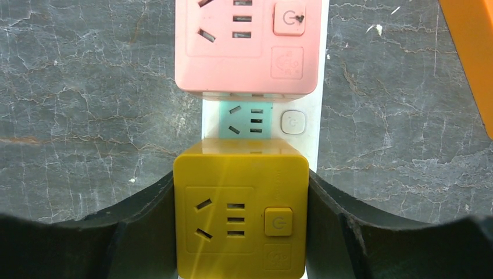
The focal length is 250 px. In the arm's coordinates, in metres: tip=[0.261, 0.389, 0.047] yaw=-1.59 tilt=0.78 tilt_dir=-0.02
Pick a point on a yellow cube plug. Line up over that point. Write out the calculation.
Yellow cube plug: at (241, 218)
Going straight down, the gripper lands at: (242, 168)
Gap right in the picture ≈ 0.000 m
Gap up in the picture ≈ -0.013 m
Picture right, in the arm's axes = (cos(yaw), sin(yaw)) = (cos(-1.59), sin(-1.59)) = (-0.019, -1.000)
Picture up, in the arm's axes = (-sin(yaw), cos(yaw)) = (1.000, -0.019)
Move = gap right × picture right + gap up × picture up = 0.000 × (-0.019, -1.000) + (-0.013) × (1.000, -0.019) = (-0.013, 0.000) m
Target = tip + move = (0.261, 0.389) + (-0.013, 0.000) = (0.248, 0.389) m
Distance to move = √((-0.013)² + 0.000²) = 0.013 m
Lined up before the move (within 0.02 m)? 0.013 < 0.02, so yes
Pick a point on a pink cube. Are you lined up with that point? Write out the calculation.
Pink cube: at (244, 47)
Going straight down, the gripper lands at: (242, 168)
Gap right in the picture ≈ 0.001 m
Gap up in the picture ≈ 0.059 m
Picture right, in the arm's axes = (cos(yaw), sin(yaw)) = (cos(-1.59), sin(-1.59)) = (-0.019, -1.000)
Picture up, in the arm's axes = (-sin(yaw), cos(yaw)) = (1.000, -0.019)
Move = gap right × picture right + gap up × picture up = 0.001 × (-0.019, -1.000) + 0.059 × (1.000, -0.019) = (0.059, -0.002) m
Target = tip + move = (0.261, 0.389) + (0.059, -0.002) = (0.320, 0.387) m
Distance to move = √(0.059² + (-0.002)²) = 0.059 m
Lined up (within 0.02 m)? 0.059 ≥ 0.02, so no
